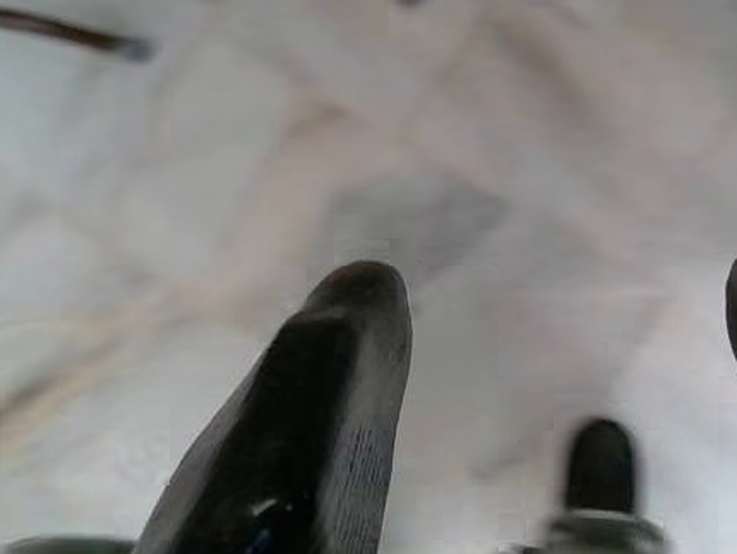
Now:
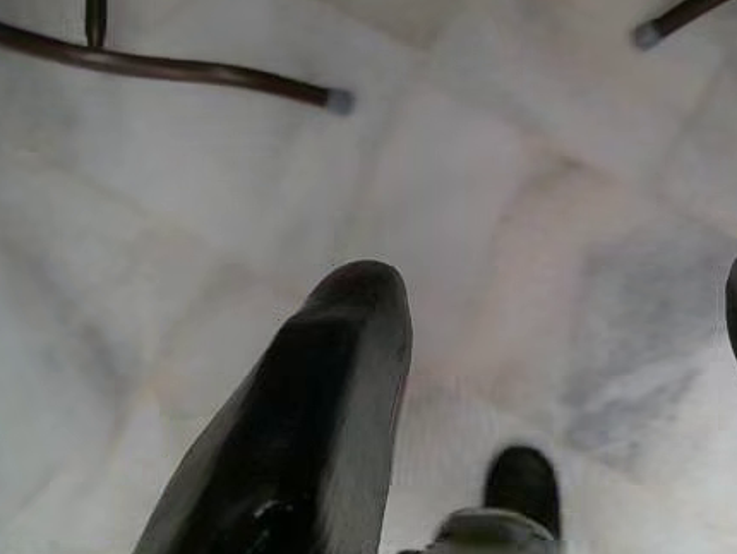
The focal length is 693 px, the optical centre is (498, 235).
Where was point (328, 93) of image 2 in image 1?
[118, 41]
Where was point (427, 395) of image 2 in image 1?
[185, 320]
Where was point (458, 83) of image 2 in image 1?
[242, 36]
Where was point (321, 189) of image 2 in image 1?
[112, 132]
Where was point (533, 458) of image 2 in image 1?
hidden
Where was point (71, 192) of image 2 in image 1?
out of view
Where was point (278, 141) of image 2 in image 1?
[81, 88]
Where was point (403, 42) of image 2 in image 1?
out of view
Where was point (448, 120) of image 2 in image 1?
[228, 71]
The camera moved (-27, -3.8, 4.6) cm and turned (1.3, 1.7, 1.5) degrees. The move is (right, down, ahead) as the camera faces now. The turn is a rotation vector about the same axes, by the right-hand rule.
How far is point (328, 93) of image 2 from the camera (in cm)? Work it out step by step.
Same point in image 1: (118, 41)
Lens distortion: small
Without the rotation = (118, 41) rotated by (-1.3, -1.7, -1.5) degrees = (88, 65)
Parallax in x = 88 - 328 = -240 px
Pixels from centre = 88 - 498 = -410 px
Depth = (focal length * move right - pixels from centre * move ahead) / parallax = (693 * (-27) - (-410) * 4.6) / (-240) = (-18711 - (-1886)) / (-240) = -16825 / (-240) = 70.1 cm
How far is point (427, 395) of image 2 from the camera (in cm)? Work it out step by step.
Same point in image 1: (185, 320)
Lens distortion: small
Without the rotation = (185, 320) rotated by (-1.3, -1.7, -1.5) degrees = (161, 346)
Parallax in x = 161 - 427 = -266 px
Pixels from centre = 161 - 498 = -337 px
Depth = (focal length * move right - pixels from centre * move ahead) / parallax = (693 * (-27) - (-337) * 4.6) / (-266) = (-18711 - (-1550.2)) / (-266) = -17160.8 / (-266) = 64.5 cm
